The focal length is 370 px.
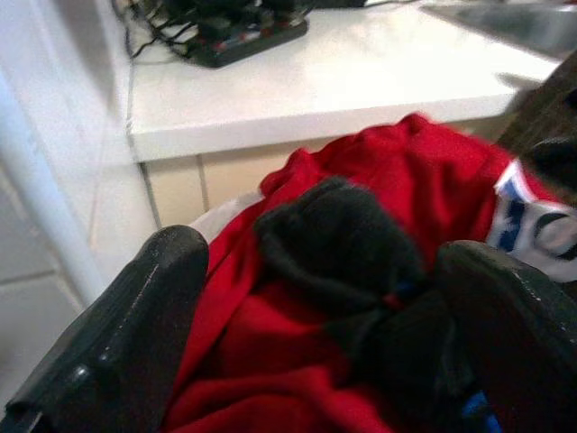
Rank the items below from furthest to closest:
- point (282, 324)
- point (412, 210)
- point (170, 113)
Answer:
1. point (170, 113)
2. point (412, 210)
3. point (282, 324)

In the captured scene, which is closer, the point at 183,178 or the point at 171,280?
the point at 171,280

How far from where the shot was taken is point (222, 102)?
40.7 centimetres

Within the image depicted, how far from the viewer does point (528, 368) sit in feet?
0.222

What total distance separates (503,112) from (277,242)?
0.491 m

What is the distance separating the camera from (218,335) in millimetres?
166

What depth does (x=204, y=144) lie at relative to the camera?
391 millimetres

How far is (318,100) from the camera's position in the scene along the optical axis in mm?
419

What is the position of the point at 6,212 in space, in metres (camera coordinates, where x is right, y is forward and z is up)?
(-0.103, 0.129, 0.003)

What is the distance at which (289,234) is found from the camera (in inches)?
7.49

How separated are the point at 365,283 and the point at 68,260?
0.437 feet

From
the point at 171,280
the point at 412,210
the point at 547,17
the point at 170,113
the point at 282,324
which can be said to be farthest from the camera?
the point at 547,17

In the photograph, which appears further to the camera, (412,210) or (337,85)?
(337,85)

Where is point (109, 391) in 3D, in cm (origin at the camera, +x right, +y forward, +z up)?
(-2.9, 5.8, -2.7)

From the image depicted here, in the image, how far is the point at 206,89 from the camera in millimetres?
425

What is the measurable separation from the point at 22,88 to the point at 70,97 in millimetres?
60

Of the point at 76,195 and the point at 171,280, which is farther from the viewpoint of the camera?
the point at 76,195

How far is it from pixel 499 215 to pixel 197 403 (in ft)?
0.630

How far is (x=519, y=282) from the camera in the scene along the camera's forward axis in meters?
0.073

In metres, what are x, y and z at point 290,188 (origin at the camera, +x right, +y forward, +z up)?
(-0.002, 0.247, 0.022)

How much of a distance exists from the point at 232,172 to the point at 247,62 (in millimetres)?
159

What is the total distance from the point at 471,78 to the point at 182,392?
54.0 centimetres

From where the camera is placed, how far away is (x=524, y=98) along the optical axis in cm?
52.2
